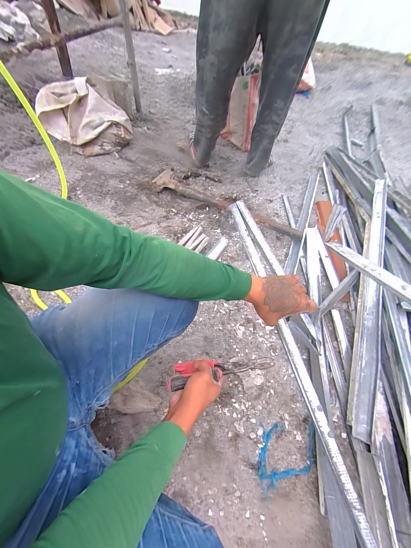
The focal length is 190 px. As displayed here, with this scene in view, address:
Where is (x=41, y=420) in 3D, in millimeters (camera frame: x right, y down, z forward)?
(-207, 185, 245)

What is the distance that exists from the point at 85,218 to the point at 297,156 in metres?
1.664

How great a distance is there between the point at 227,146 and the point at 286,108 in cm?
63.0

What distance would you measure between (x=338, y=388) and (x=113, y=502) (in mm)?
754

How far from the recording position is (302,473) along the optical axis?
0.573 meters

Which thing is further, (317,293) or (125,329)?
(317,293)

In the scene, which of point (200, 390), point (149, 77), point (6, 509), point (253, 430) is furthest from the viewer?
point (149, 77)

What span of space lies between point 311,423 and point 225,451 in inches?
11.67

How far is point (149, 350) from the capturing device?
38.4 cm

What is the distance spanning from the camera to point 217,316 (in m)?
0.789

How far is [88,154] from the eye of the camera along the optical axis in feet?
3.604

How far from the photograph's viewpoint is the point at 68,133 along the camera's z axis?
3.336ft

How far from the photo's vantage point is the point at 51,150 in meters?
0.644

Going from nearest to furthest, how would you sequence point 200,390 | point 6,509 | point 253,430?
point 6,509 < point 200,390 < point 253,430

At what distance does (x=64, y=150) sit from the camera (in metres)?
1.083

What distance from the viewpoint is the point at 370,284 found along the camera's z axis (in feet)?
2.571

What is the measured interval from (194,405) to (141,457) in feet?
0.334

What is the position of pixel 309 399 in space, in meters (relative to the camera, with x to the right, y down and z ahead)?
(0.194, 0.236, 0.365)

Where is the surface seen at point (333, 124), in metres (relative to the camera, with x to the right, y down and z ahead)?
(1.109, -1.298, 1.691)

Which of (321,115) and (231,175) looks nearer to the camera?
(231,175)

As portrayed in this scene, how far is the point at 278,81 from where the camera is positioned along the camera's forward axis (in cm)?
78.1

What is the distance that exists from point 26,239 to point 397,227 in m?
1.260
